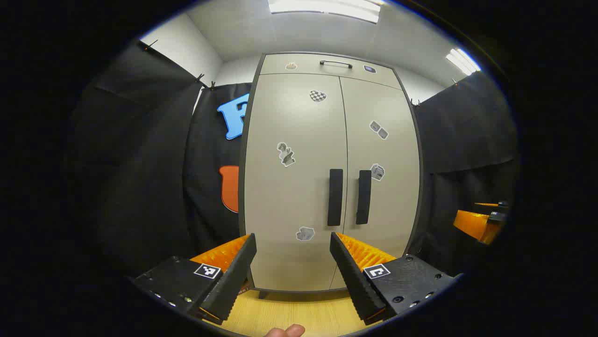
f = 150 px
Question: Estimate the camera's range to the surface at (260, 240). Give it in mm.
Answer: 328

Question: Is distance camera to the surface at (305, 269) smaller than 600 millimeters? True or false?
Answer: true

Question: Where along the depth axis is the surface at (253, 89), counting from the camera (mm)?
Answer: 355

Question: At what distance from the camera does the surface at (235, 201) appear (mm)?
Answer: 785

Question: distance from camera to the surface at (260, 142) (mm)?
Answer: 341

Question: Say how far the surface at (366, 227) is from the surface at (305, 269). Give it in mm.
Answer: 211

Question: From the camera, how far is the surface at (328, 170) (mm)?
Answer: 341

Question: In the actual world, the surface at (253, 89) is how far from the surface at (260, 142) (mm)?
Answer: 189

